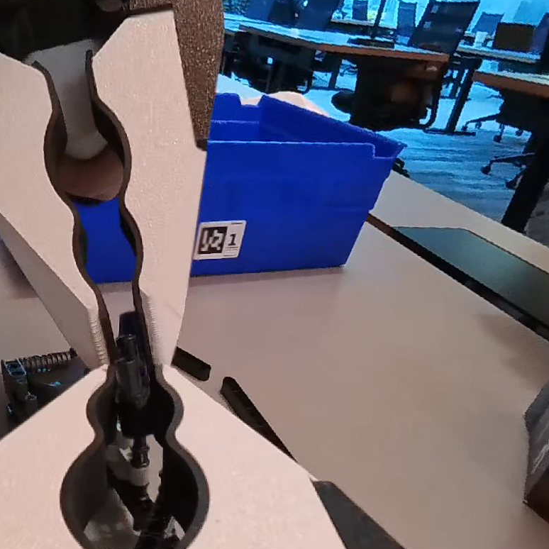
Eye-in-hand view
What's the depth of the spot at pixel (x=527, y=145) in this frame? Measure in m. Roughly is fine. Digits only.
5.7

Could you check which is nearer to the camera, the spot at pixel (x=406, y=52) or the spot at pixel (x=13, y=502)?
spot at pixel (x=13, y=502)

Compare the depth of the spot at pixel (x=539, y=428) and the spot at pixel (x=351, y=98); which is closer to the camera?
spot at pixel (x=539, y=428)

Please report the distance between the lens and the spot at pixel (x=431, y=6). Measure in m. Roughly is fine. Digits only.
4.4

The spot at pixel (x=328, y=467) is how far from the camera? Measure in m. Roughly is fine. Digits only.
0.3

